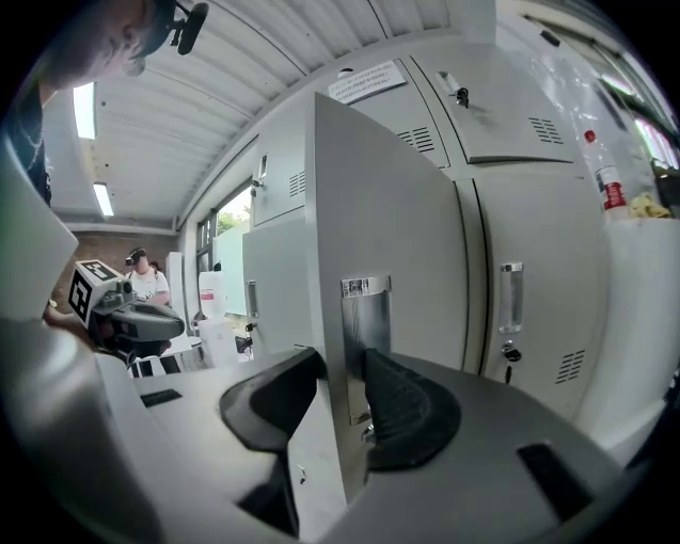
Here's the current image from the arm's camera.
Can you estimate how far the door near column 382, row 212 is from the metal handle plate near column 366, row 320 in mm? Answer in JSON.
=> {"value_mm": 76}
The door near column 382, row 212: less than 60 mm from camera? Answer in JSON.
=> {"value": false}
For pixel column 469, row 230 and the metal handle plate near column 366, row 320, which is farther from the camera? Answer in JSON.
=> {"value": "pixel column 469, row 230"}
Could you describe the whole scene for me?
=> A gripper reaches toward an open grey locker door in a bright room with a white ridged ceiling and strip lights. A person leans in at the upper left, near a second handheld device carrying a black-and-white marker, and another person in a white top stands in the background. On the right, a bottle with a red cap and red label stands on a white surface.
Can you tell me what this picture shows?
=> A gripper with black fingertips is at the edge of an open door on a bank of grey lockers, seen through a wide fisheye lens.
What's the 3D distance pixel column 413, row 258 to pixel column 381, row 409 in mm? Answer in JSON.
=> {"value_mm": 107}
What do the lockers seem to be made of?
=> They appear to be made of painted metal.
